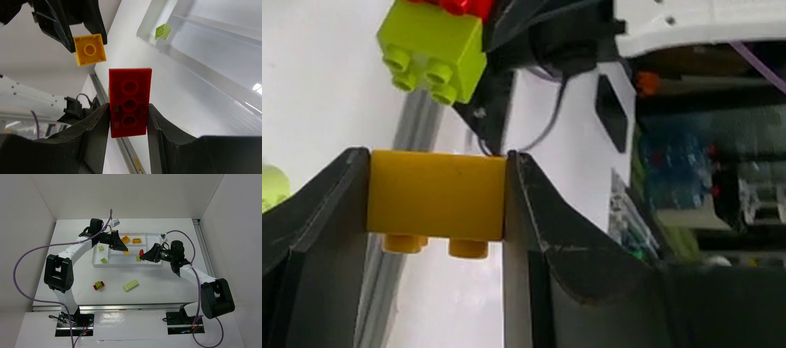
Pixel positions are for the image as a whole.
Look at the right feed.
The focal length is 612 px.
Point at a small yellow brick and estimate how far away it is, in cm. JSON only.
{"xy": [436, 194], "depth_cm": 14.0}
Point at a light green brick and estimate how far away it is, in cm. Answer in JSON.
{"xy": [431, 47], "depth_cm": 20.5}
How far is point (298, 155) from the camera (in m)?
0.402
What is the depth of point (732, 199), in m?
4.711
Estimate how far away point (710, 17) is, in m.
0.507
